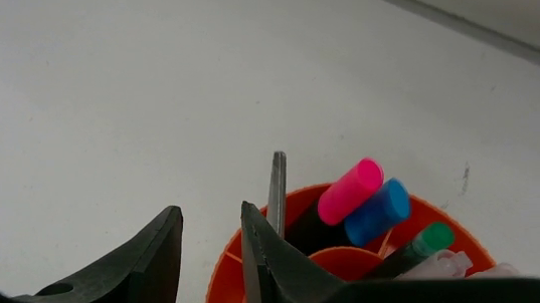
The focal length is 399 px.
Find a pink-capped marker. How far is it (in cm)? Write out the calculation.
Location: (351, 190)
Endpoints: (319, 216), (380, 166)
Size in the image = √((380 - 319)² + (216 - 166)²) = 79 px
Physical size ≈ 3.9 cm
Distance from the camera = focal length · physical size / size in the image = 399 · 3.9 / 79 = 19.7 cm
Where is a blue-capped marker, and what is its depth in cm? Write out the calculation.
Location: (381, 212)
Endpoints: (346, 233), (407, 193)
Size in the image = √((407 - 346)² + (233 - 193)²) = 73 px
Physical size ≈ 3.7 cm
Distance from the camera = focal length · physical size / size in the image = 399 · 3.7 / 73 = 20.2 cm
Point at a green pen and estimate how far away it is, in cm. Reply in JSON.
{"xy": [424, 242], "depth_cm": 14.1}
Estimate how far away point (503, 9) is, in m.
0.335
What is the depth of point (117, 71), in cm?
44.5
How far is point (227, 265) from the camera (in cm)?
22.2
